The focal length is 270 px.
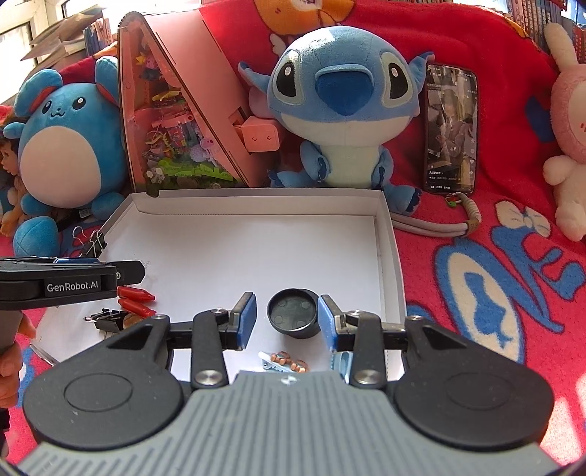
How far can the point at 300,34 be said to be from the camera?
0.258 metres

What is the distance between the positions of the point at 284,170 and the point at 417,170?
0.543 ft

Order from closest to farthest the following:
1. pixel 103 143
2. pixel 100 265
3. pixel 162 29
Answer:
1. pixel 100 265
2. pixel 162 29
3. pixel 103 143

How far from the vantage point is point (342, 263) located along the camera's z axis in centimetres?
23.5

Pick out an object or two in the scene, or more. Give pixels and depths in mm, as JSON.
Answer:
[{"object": "black cap", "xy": [293, 317], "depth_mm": 179}]

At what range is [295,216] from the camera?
28.3 centimetres

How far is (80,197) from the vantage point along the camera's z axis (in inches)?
11.40

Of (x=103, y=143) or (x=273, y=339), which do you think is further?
(x=103, y=143)

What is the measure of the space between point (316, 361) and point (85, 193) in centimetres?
34.3

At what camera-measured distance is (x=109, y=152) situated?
0.280 metres

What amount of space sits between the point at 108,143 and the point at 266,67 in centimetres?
21.9

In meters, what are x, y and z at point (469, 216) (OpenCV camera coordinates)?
(0.198, -0.017, 0.253)

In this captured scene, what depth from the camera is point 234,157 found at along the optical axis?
0.271 meters

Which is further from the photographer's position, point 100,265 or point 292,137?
point 292,137

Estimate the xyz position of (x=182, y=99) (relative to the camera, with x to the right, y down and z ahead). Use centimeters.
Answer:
(-11.3, -14.0, 24.7)

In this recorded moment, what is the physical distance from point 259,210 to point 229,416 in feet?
0.823

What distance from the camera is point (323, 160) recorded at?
0.843ft

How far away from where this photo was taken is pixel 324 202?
0.270m
